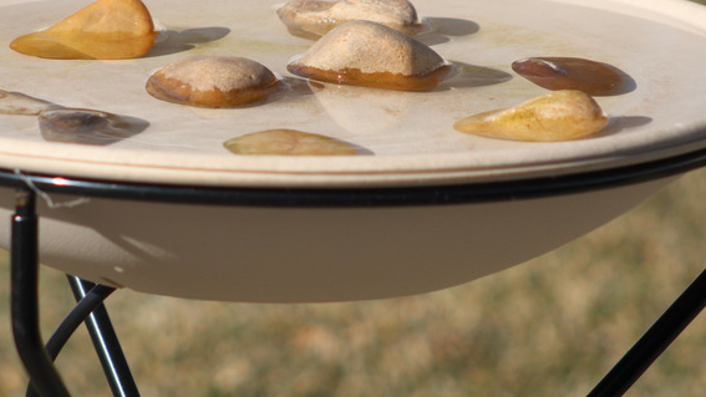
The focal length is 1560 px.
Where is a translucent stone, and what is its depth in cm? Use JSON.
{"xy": [371, 59], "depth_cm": 79.4}
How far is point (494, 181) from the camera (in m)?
0.63
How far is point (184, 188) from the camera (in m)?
0.63
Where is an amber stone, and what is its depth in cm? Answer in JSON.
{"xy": [541, 118], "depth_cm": 70.7}
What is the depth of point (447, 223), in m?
0.67
